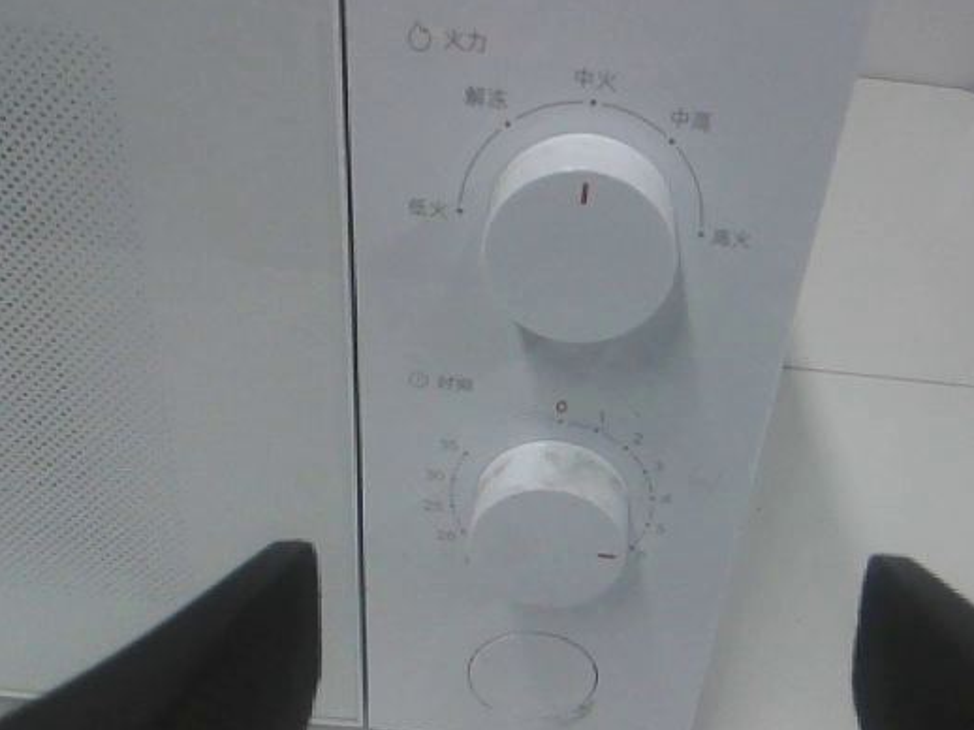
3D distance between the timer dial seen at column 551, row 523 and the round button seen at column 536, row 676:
7 cm
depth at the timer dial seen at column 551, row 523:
20 cm
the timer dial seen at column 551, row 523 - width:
3 cm
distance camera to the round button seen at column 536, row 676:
25 cm
